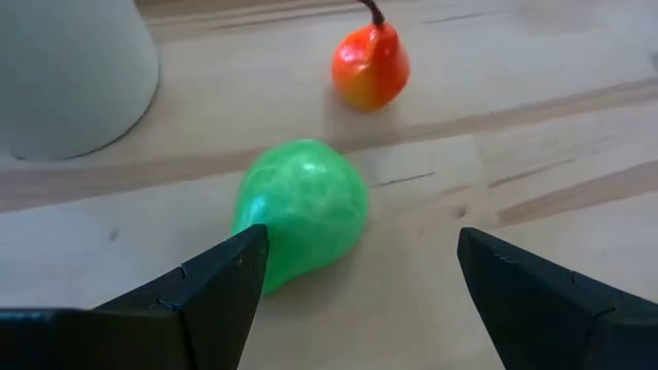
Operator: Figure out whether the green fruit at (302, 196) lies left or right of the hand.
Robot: My answer: left.
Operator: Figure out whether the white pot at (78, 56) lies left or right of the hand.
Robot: My answer: left.
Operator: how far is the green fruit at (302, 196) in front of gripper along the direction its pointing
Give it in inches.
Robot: The green fruit at (302, 196) is 0.3 inches ahead.
